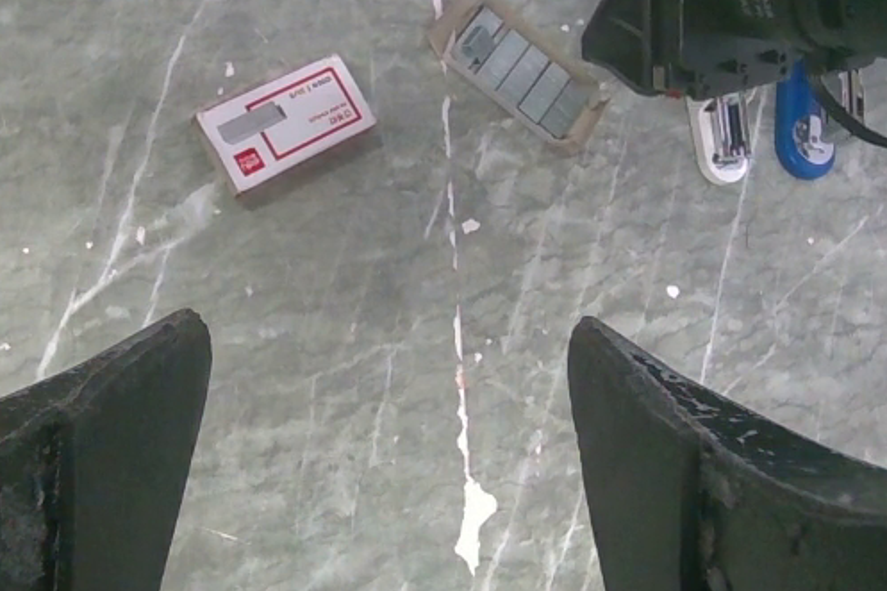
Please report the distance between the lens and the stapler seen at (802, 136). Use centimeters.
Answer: 42.5 centimeters
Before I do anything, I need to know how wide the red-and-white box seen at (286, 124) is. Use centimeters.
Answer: 3.7 centimeters
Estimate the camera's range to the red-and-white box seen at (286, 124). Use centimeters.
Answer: 32.6 centimeters
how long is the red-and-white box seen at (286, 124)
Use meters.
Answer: 0.068 meters
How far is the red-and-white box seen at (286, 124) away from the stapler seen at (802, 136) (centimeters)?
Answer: 28.6 centimeters
